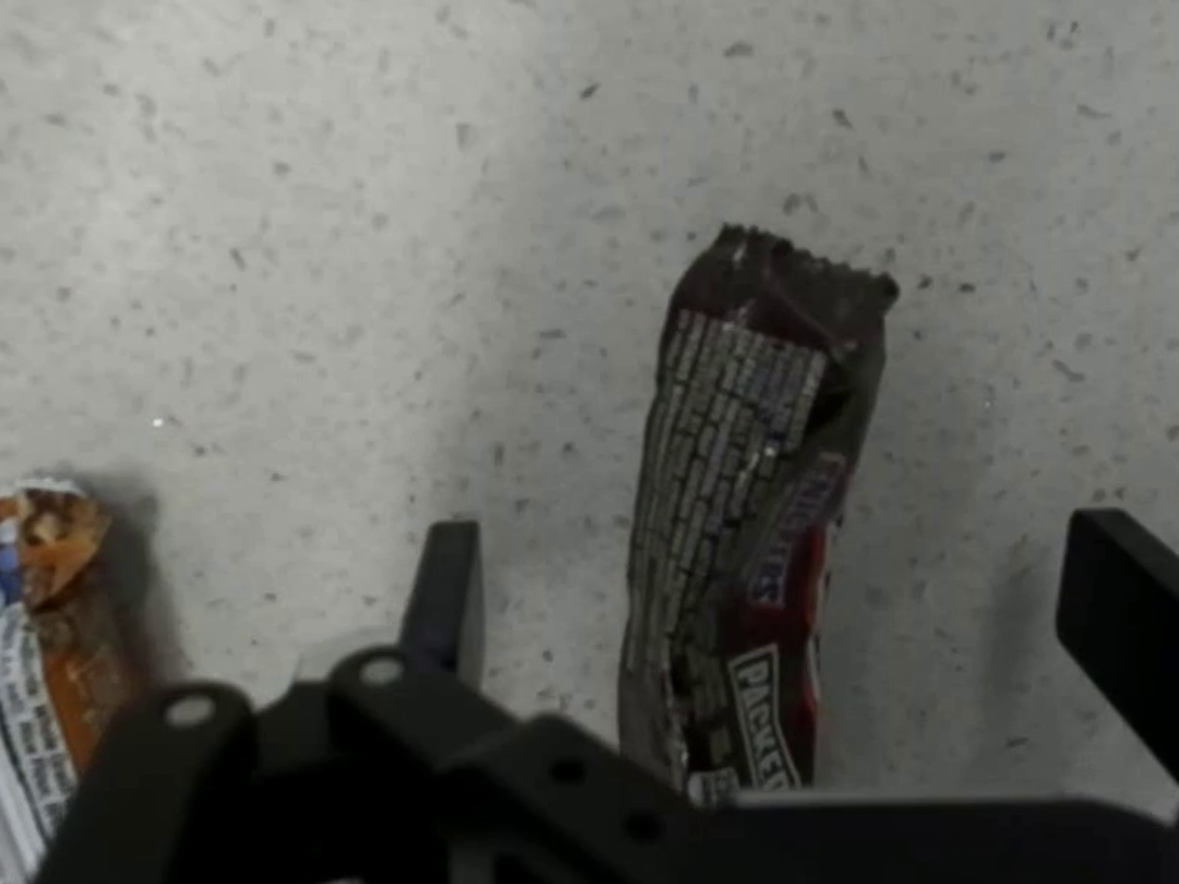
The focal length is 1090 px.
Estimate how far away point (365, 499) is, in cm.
17.2
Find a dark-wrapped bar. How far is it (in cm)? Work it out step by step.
Pixel: (735, 498)
Opposite edges: (635, 498), (831, 532)
Apparent span = √((831 − 635)² + (532 − 498)²) = 199 px
Real span ≈ 2.7 cm
Distance from the camera = focal length × real span ÷ apparent span = 1090 × 2.7 ÷ 199 = 14.8 cm
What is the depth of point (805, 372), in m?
0.14
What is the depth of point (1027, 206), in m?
0.16
